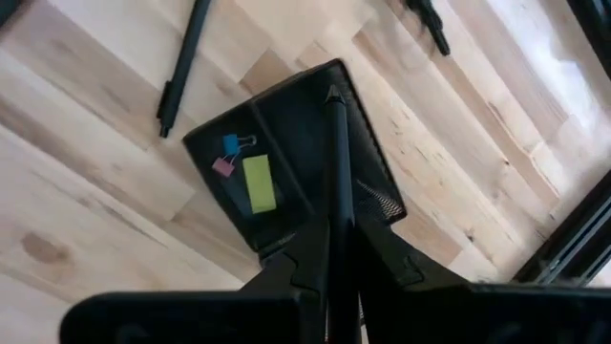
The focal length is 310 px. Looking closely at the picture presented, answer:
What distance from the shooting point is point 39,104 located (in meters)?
0.219

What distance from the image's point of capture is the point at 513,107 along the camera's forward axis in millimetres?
324

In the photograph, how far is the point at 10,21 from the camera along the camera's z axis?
0.674 ft

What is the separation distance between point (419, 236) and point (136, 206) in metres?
0.270

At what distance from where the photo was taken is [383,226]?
93mm

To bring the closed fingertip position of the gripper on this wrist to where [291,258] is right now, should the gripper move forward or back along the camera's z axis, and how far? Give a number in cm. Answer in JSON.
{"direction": "back", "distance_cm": 3.7}

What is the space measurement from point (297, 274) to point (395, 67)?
25.7 centimetres

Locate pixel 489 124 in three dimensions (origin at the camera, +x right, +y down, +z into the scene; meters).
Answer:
(0.183, -0.050, 0.320)

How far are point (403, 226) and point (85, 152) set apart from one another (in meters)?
0.288

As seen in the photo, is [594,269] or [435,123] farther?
[594,269]

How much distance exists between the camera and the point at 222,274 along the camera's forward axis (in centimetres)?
28.2

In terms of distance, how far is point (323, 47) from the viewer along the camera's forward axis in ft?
0.852

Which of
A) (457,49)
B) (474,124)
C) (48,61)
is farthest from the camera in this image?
(474,124)

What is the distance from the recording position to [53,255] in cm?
24.3

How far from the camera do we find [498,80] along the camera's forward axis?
312 mm

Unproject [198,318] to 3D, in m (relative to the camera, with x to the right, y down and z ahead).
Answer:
(-0.013, 0.017, 0.036)

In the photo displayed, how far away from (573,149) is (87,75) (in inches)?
19.05

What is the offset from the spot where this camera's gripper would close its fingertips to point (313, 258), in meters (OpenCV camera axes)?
(-0.010, 0.001, -0.037)

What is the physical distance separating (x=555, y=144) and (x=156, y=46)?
1.350ft

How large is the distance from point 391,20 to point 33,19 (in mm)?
266

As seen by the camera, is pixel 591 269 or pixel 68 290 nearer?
pixel 68 290

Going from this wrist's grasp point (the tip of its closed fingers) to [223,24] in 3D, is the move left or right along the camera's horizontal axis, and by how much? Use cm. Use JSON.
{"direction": "left", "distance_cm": 7.8}

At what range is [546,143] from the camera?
1.131 feet

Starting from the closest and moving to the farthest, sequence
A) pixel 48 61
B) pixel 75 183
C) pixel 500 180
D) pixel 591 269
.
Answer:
1. pixel 48 61
2. pixel 75 183
3. pixel 500 180
4. pixel 591 269

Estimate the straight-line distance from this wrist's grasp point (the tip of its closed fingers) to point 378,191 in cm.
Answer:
9.2

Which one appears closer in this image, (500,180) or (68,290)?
(68,290)

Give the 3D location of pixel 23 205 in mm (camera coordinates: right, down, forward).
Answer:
(-215, 24, 230)
